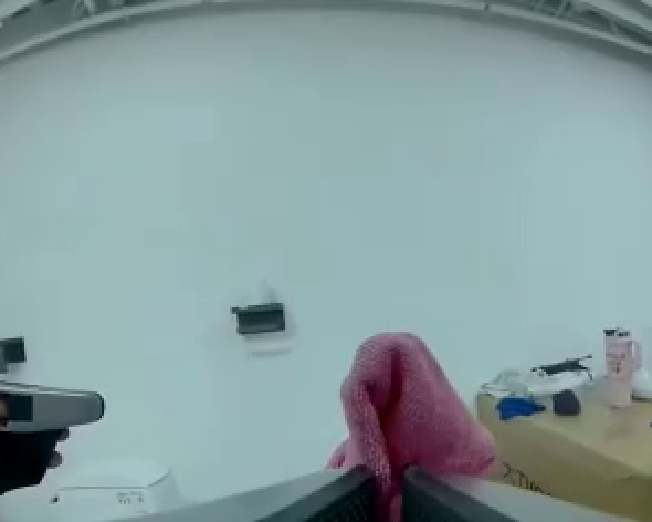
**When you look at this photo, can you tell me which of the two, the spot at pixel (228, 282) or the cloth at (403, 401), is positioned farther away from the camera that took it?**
The spot at pixel (228, 282).

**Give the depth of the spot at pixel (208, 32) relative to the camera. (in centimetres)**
130.0 centimetres.

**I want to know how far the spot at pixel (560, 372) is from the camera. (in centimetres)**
106.4 centimetres.

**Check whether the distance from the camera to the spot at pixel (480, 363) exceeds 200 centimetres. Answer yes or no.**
No.

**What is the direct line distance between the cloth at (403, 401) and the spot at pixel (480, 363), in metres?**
1.202 metres.

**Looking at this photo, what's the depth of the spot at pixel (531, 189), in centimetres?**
122.6 centimetres.

